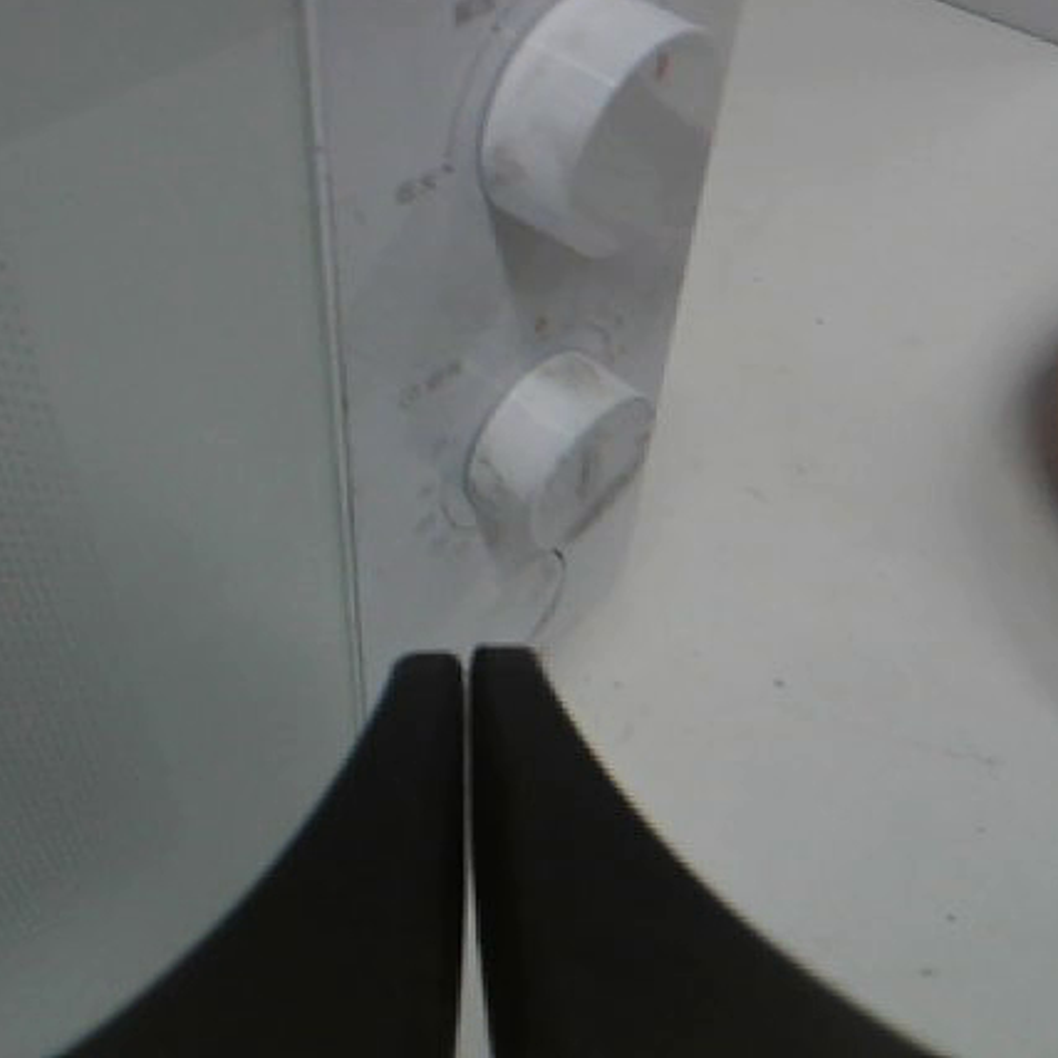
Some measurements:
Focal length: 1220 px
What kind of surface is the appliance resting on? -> A plain white, slightly marked surface
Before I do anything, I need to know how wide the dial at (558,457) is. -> 1.7 in
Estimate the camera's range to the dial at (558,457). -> 9.4 in
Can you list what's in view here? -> In view are an appliance with a pale panel, two round knobs and a greyish door, a white surface, black gripper fingers, and a blurry dark reddish shape at the right edge.
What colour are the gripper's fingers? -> The gripper's fingers are black.
